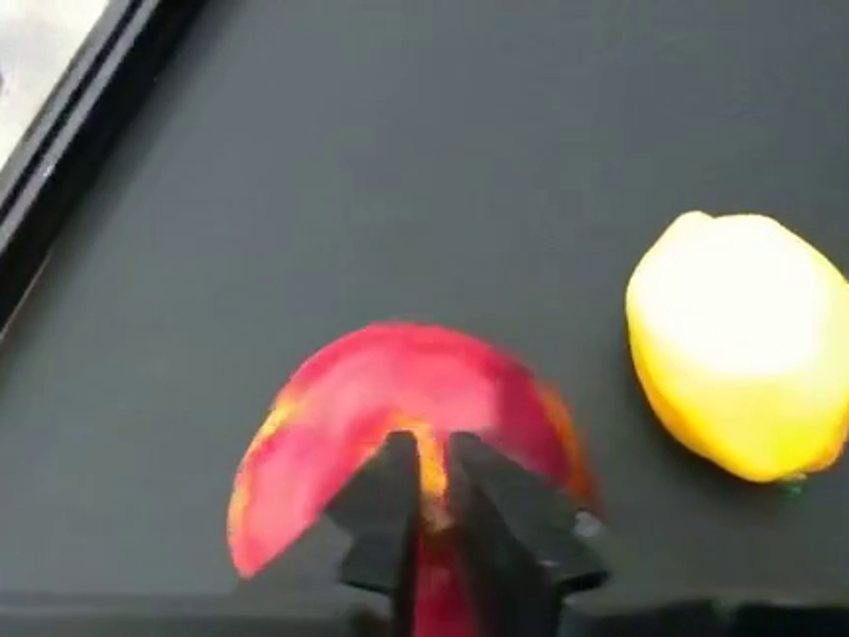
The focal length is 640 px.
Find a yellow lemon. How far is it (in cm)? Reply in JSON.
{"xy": [749, 338], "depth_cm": 13.9}
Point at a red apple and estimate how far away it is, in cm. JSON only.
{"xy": [406, 375], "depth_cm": 11.7}
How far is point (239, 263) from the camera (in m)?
0.228
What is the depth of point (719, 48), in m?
0.206
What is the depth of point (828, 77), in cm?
19.4
